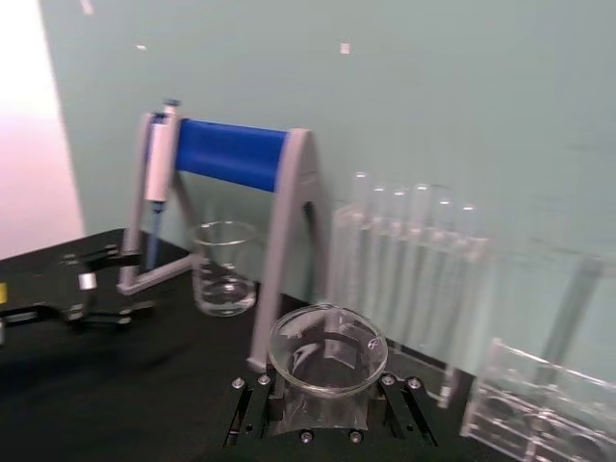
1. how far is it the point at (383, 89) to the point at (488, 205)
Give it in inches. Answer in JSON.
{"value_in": 6.7}
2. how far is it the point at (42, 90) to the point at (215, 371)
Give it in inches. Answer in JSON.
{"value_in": 34.2}
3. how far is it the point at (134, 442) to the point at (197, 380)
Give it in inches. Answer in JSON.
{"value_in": 3.5}
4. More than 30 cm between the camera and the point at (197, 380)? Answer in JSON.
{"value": true}
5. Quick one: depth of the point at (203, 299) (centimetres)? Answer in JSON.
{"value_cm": 54.8}
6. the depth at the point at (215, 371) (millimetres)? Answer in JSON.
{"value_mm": 448}
